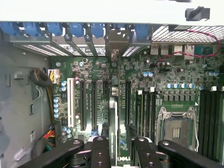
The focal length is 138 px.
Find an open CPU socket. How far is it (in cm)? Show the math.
Location: (177, 131)
Edge pixels: (157, 128), (196, 128)
Apparent size = 196 - 157 = 39 px
Physical size ~ 7.7 cm
Depth = focal length * physical size / apparent size = 138 * 7.7 / 39 = 27.2 cm
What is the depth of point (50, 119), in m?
0.249
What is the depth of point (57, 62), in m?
0.246
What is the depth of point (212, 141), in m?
0.266
